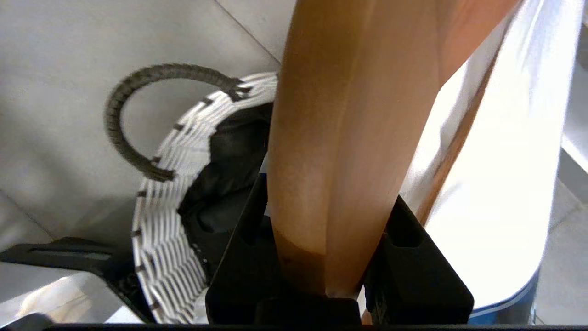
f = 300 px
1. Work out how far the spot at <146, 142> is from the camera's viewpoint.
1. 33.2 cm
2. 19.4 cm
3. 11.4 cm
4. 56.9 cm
4
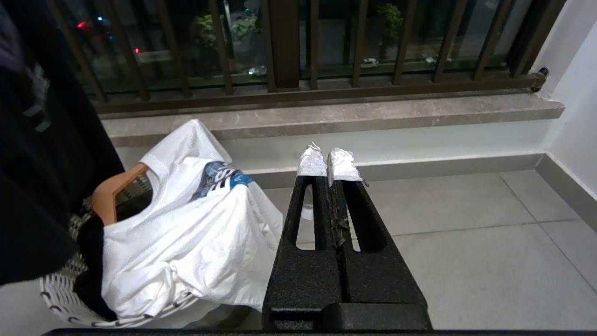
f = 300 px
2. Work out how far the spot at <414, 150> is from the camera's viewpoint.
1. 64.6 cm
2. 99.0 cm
2
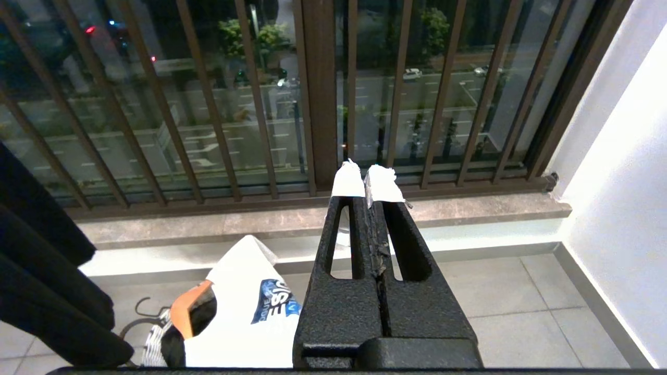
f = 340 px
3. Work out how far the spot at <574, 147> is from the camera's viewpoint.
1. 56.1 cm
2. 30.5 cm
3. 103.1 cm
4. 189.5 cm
3
